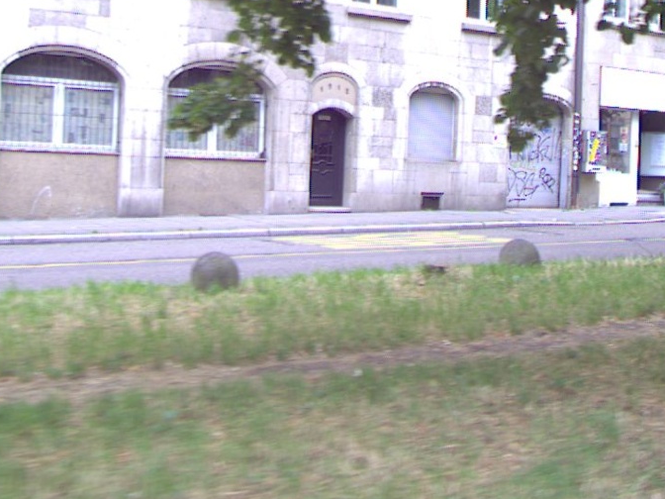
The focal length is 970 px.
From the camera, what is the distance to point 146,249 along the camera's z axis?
1343cm

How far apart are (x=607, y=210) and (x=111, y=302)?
54.8ft

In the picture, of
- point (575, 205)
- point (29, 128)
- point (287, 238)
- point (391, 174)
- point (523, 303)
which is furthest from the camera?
point (575, 205)

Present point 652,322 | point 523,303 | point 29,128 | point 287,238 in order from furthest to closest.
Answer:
1. point 29,128
2. point 287,238
3. point 523,303
4. point 652,322

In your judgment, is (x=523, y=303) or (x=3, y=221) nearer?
(x=523, y=303)

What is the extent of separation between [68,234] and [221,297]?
26.6 feet

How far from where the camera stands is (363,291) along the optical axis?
28.9ft

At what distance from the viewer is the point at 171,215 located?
17914mm

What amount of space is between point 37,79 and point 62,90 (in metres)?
0.52

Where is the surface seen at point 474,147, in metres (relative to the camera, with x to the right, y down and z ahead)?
(3.38, -2.37, 23.27)

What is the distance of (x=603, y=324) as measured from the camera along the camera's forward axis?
7899 millimetres

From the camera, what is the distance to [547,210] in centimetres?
2219

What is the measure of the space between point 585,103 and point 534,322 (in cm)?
1843

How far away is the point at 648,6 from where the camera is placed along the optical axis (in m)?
6.71

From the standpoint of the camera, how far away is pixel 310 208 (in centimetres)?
2031

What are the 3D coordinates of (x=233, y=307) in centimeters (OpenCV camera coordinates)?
(-81, 44, 798)

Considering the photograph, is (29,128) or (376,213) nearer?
(29,128)

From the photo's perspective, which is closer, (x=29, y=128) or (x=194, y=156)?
(x=29, y=128)

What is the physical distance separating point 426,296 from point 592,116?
18.4m

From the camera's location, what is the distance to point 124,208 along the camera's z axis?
18.7 m

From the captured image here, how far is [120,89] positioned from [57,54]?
52.5 inches

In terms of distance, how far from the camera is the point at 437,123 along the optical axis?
75.2ft

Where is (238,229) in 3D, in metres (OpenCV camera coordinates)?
(-1.63, -0.36, 17.00)
